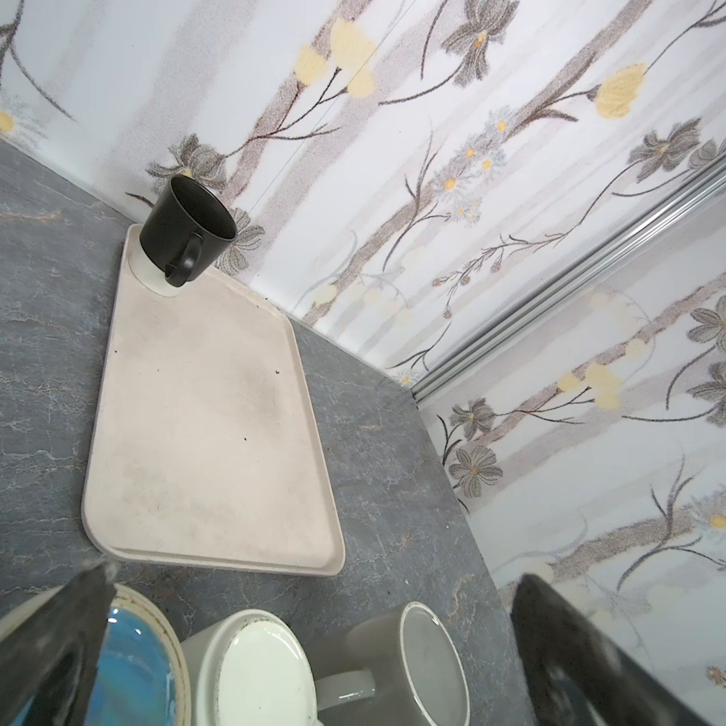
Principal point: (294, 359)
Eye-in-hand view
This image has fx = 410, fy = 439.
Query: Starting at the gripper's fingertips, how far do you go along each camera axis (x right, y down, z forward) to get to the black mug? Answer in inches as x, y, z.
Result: (-4.7, -6.8, 12.3)
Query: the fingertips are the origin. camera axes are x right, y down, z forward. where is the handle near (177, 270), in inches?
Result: (-5.1, -5.2, 12.1)
